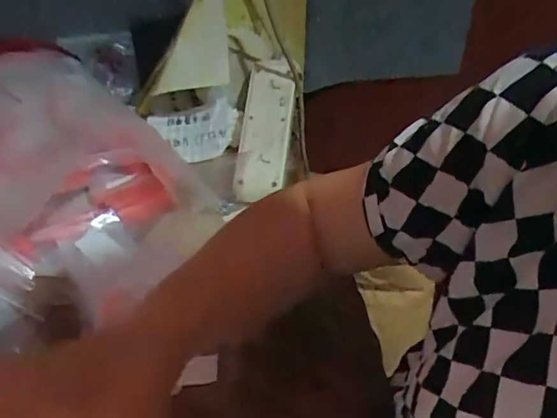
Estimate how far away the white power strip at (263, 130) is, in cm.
61.9
